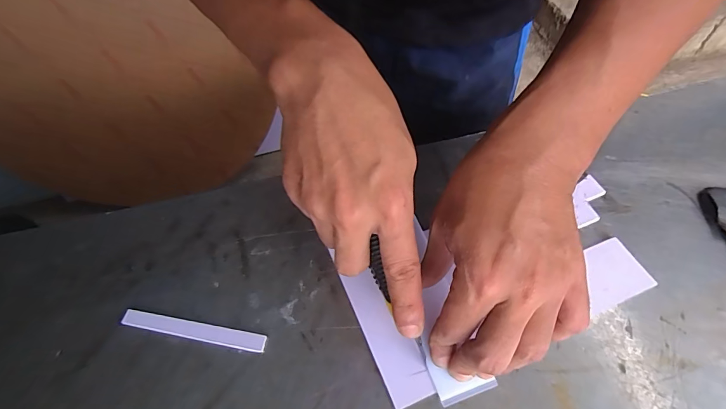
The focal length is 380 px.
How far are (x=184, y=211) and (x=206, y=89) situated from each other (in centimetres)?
83.4

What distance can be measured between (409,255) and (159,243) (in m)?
0.215

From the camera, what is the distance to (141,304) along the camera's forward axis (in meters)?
0.289

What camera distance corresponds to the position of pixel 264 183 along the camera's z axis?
0.338 meters

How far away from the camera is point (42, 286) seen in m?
0.297

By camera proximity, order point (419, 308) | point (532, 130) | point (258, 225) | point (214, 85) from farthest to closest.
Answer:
1. point (214, 85)
2. point (258, 225)
3. point (419, 308)
4. point (532, 130)

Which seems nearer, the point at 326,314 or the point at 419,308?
the point at 419,308

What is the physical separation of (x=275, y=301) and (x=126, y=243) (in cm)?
13.9

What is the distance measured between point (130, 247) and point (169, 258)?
1.42 inches

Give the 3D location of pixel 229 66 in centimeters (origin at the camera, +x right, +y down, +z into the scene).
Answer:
(-36.7, -37.9, 104.6)

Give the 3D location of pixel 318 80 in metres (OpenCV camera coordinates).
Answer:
(-0.024, -0.067, 0.207)

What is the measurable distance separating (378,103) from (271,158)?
3.782ft

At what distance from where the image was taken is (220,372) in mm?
259

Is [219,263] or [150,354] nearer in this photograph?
[150,354]

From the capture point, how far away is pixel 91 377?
10.36 inches

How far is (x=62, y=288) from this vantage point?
0.969ft

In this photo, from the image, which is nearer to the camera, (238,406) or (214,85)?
(238,406)

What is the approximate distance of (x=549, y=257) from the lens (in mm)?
200

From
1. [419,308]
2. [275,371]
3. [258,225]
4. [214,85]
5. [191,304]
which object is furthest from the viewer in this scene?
[214,85]

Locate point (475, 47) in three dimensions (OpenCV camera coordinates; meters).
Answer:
(0.142, -0.198, 0.481)

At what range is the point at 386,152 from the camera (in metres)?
0.208

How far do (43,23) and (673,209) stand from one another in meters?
1.150

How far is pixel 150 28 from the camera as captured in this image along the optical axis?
3.061ft
